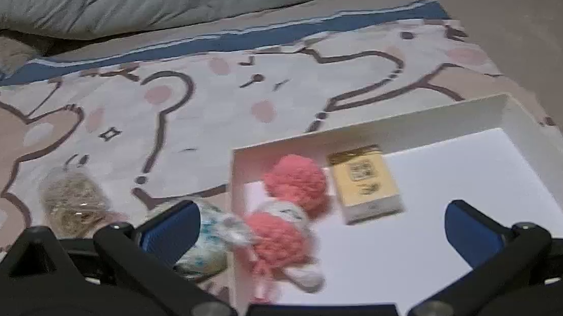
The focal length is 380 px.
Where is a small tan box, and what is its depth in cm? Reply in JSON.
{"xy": [364, 182], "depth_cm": 34.7}
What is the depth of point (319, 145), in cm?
38.2
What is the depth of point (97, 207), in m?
0.344
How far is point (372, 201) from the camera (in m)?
0.331
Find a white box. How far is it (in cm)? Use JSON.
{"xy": [483, 152], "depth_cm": 39.6}
